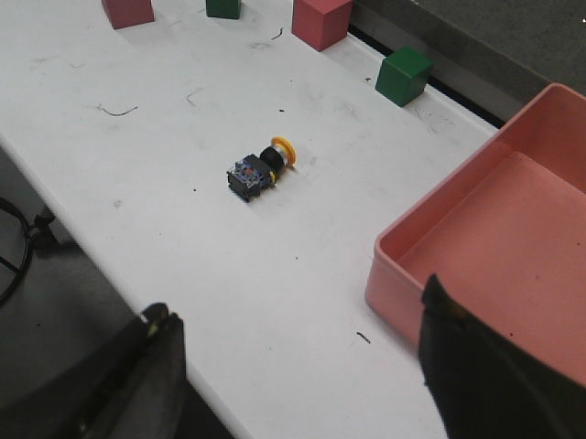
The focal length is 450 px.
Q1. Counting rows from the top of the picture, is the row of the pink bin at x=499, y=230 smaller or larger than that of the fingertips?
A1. smaller

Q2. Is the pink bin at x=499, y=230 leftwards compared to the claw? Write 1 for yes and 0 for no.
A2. 0

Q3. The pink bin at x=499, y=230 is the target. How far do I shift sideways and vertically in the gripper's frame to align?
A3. right: 22.1 centimeters and down: 12.4 centimeters

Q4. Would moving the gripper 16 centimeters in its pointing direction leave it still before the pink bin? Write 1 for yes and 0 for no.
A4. 1

